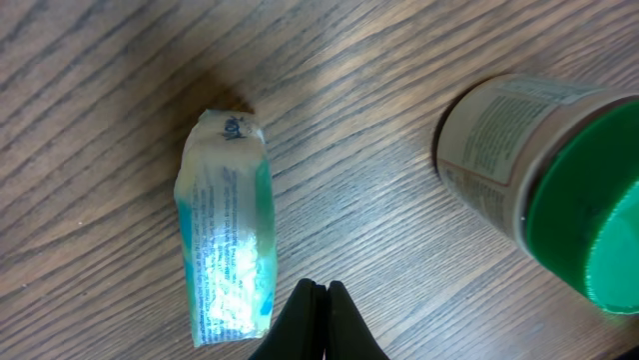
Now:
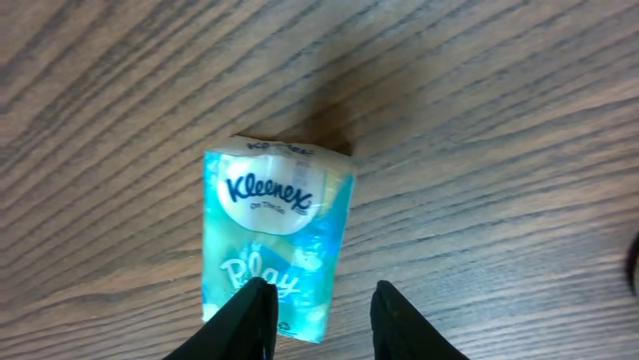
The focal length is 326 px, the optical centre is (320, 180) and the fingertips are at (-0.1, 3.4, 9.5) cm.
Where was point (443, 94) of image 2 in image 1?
[251, 37]
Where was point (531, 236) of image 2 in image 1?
[360, 153]
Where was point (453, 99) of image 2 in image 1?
[260, 41]
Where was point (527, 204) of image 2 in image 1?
[349, 126]
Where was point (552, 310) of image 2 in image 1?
[392, 211]
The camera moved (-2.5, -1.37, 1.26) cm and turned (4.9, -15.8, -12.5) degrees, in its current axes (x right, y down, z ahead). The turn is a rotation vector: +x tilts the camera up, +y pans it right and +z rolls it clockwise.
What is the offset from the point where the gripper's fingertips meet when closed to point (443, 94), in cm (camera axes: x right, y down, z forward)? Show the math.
In image 1: (251, 37)
Lens distortion: small
Without the rotation = (251, 37) rotated by (-4.9, 15.8, 12.5) degrees = (370, 69)
Shift in x = 370 - 443 = -73 px
Pixels from centre = 370 - 320 = 50 px
Depth = (focal length · move right - pixels from centre · move ahead) / shift = (326 · (-2.5) - 50 · 1.26) / (-73) = (-815 - 63) / (-73) = -878 / (-73) = 12.0 cm
Right of the camera = (x - centre x) · depth / focal length = (443 - 320) · 12.0 / 326 = 4.5 cm
Down from the camera = (y - centre y) · depth / focal length = (94 - 180) · 12.0 / 326 = -3.2 cm
From the fingertips = (right, down, depth) - fingertips = (4.5, -3.2, 12.0) - (-0.1, 3.4, 9.5) = (4.6, -6.6, 2.5) cm
Between the fingers? no
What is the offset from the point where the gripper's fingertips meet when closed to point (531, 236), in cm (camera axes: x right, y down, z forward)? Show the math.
In image 1: (360, 153)
Lens distortion: small
Without the rotation = (360, 153) rotated by (-4.9, 15.8, 12.5) degrees = (458, 200)
Shift in x = 458 - 531 = -73 px
Pixels from centre = 458 - 320 = 138 px
Depth = (focal length · move right - pixels from centre · move ahead) / shift = (326 · (-2.5) - 138 · 1.26) / (-73) = (-815 - 173.88) / (-73) = -988.88 / (-73) = 13.5 cm
Right of the camera ≈ 8.9 cm
Down from the camera ≈ 2.3 cm
From the fingertips = (right, down, depth) - fingertips = (8.9, 2.3, 13.5) - (-0.1, 3.4, 9.5) = (9.0, -1.1, 4.0) cm
Between the fingers? no
